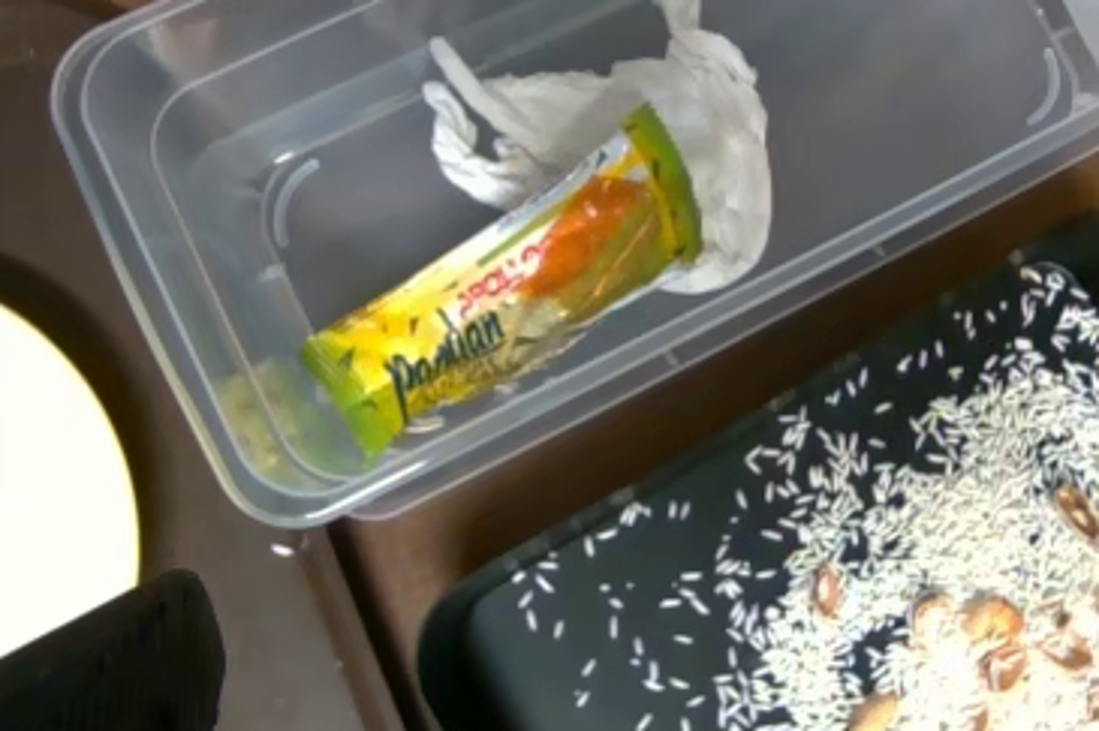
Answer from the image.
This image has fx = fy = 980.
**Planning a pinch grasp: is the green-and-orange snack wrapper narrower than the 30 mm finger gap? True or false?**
False

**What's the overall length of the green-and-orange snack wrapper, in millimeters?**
131

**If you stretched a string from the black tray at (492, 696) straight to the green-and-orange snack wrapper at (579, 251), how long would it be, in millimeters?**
147

